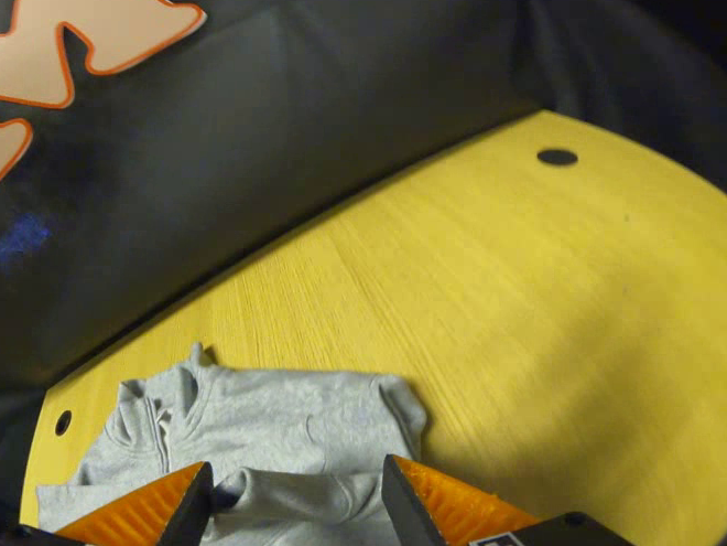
Question: I'm trying to tell which is farther from the camera, the surface at x=12, y=457 or the surface at x=453, y=481.
Answer: surface at x=12, y=457

Question: Looking at this photo, is the surface at x=422, y=343 or the surface at x=566, y=459 farther from where the picture was taken?
Answer: surface at x=422, y=343

Question: Say whether the surface at x=304, y=220 sits closer to the lens than the surface at x=88, y=205 does. Yes or no?
Answer: No.

Question: Checking: how far is the surface at x=494, y=282 from my camera right now? (Unit: mm)
Answer: 296

Question: Judging from the image, how far is the surface at x=422, y=343 from the surface at x=566, y=459? (Unit: mm)
Answer: 152

